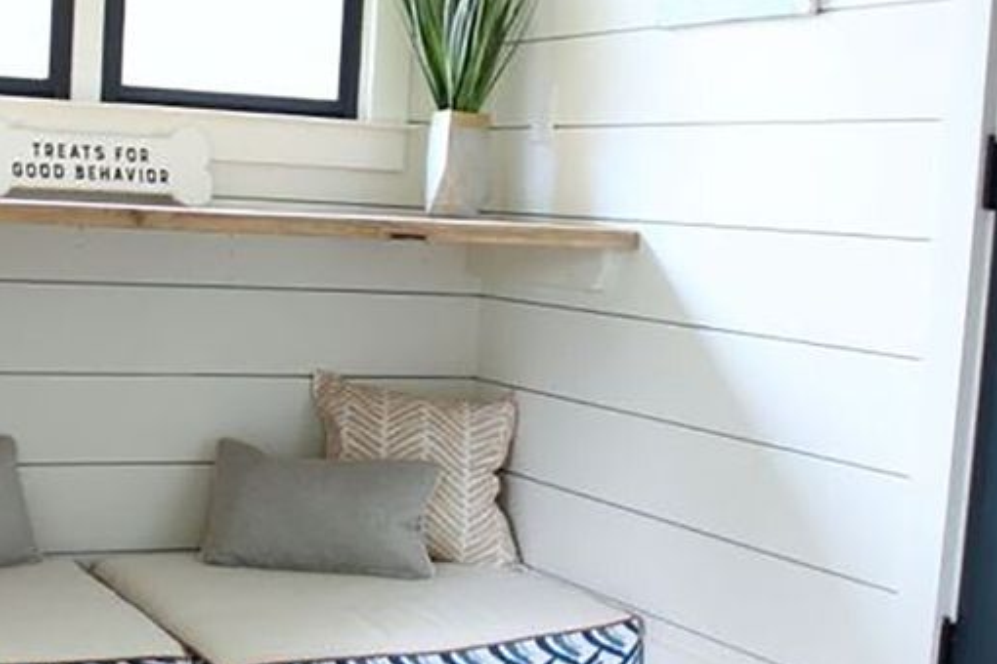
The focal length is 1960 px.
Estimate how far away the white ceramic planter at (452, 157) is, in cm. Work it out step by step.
Opposite edges: (459, 111), (454, 216)
Real size ~ 22.8 cm
Size in the image = sqrt((459 - 454)**2 + (216 - 111)**2) = 105 px
Depth = focal length * real size / size in the image = 1960 * 22.8 / 105 = 425.6 cm
